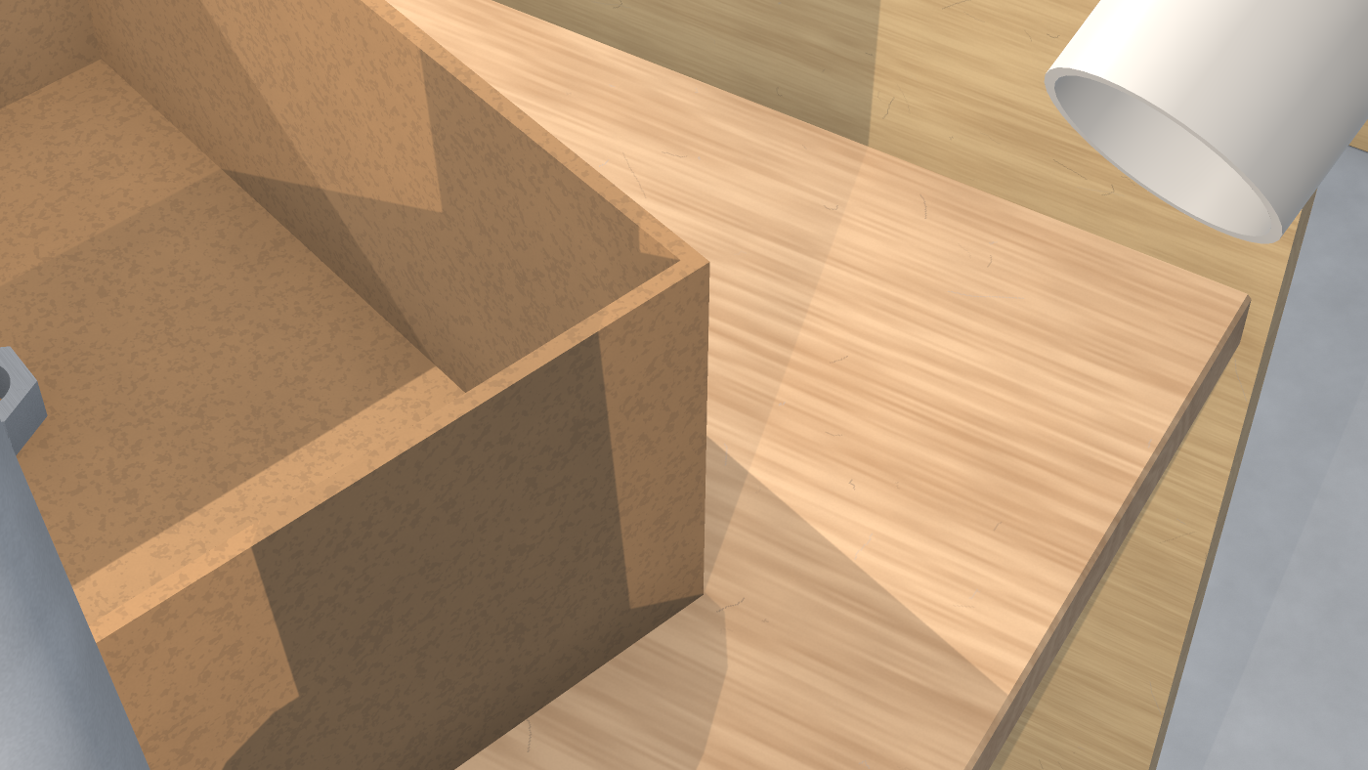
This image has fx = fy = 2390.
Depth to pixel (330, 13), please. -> The camera is 84.5 cm from pixel (330, 13).
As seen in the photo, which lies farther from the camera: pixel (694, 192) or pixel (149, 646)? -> That would be pixel (694, 192).
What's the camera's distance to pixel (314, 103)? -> 89.6 cm, roughly.
